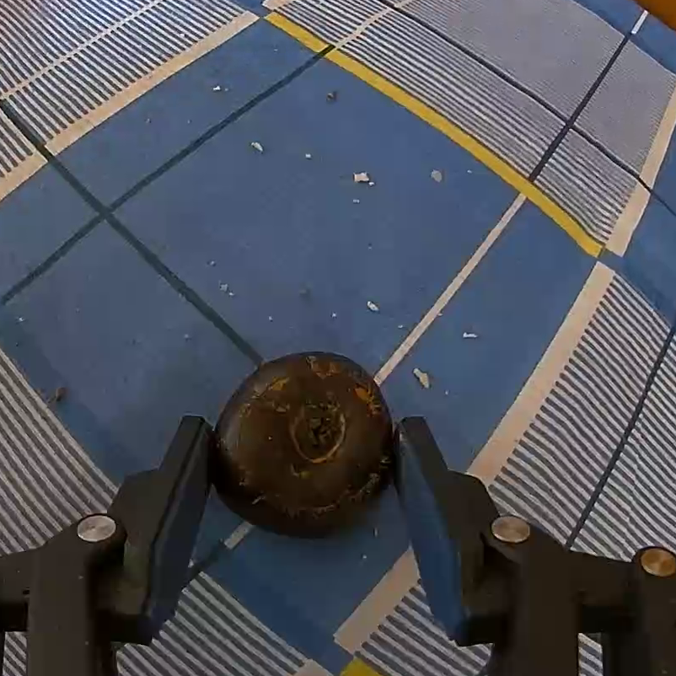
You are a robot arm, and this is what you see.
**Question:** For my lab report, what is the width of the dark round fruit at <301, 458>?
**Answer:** 1.5 inches.

